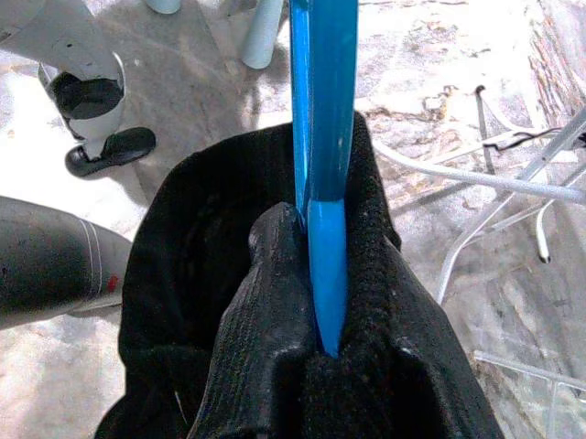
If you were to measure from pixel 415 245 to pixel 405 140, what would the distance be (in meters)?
0.300

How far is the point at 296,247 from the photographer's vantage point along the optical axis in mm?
75

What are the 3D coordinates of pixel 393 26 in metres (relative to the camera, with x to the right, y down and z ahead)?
(0.307, -0.575, 1.115)

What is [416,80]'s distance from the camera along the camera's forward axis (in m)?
1.105

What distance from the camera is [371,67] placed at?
1.063 metres

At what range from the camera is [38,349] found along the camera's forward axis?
704 mm

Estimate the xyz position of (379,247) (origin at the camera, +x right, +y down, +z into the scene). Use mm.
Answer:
(15, 5, 65)

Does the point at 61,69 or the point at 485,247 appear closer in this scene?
the point at 61,69

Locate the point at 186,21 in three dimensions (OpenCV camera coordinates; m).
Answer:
(-0.259, -0.482, 0.914)

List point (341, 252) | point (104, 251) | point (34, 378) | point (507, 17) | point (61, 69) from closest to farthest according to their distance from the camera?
point (341, 252), point (104, 251), point (61, 69), point (34, 378), point (507, 17)

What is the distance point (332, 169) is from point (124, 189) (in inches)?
32.38

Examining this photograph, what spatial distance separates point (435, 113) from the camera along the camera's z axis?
3.626 feet

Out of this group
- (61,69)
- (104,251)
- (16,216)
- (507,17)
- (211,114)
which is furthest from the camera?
(507,17)

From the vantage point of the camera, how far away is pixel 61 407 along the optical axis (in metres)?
0.698

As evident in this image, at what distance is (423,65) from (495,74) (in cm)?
28.4

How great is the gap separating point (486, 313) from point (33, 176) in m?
1.160

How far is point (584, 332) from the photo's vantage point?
3.708 ft

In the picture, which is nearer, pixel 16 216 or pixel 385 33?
pixel 16 216

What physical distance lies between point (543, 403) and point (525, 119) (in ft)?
2.839

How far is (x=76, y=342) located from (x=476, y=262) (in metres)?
1.006

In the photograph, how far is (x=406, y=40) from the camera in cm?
112.0

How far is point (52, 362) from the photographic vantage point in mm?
707

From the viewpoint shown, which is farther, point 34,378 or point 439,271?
point 439,271
